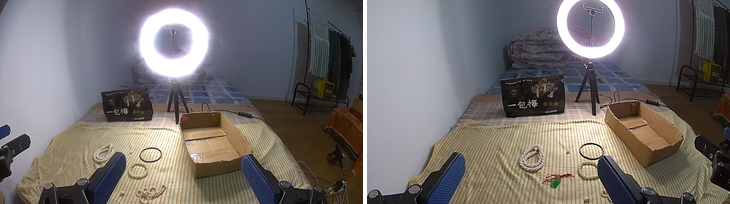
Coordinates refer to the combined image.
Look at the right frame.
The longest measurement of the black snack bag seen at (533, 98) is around 23.6 centimetres.
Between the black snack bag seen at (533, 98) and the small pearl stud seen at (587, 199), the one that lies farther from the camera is the black snack bag.
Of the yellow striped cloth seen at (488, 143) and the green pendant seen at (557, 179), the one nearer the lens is the green pendant.
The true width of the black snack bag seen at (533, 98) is 14.1 centimetres.
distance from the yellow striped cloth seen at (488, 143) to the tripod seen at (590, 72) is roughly 44.9 centimetres
